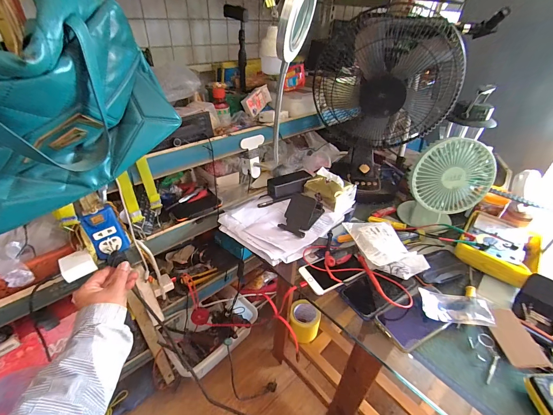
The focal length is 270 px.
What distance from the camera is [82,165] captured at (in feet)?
1.116

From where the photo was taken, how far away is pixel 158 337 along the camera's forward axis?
2.684 feet

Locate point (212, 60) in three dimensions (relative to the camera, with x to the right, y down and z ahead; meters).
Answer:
(-0.201, -0.461, 0.853)

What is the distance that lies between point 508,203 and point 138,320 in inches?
39.87

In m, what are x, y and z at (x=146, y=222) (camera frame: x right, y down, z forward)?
(-0.321, 0.037, 0.671)

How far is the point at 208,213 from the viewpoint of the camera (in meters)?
0.715

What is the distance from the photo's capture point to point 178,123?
432 mm

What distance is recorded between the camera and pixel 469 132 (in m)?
0.828

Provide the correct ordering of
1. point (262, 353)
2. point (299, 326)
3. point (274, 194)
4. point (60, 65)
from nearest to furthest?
point (60, 65) < point (274, 194) < point (299, 326) < point (262, 353)

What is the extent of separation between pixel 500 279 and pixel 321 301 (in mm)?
623

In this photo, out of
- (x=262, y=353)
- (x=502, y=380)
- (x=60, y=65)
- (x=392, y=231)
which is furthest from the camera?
(x=262, y=353)

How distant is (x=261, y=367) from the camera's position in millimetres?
1079

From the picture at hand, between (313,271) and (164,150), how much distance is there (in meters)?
0.407

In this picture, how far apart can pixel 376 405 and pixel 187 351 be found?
707 mm

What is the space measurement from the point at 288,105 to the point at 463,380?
0.719 m

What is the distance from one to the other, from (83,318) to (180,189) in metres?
0.439

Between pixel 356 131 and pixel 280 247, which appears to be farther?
pixel 356 131

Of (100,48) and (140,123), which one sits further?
(140,123)

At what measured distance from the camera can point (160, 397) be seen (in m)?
0.965

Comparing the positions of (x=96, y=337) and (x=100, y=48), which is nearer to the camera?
(x=100, y=48)

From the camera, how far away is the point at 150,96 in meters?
0.405

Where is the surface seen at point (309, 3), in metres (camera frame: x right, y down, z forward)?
(0.046, -0.284, 0.380)

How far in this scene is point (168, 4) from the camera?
701 millimetres
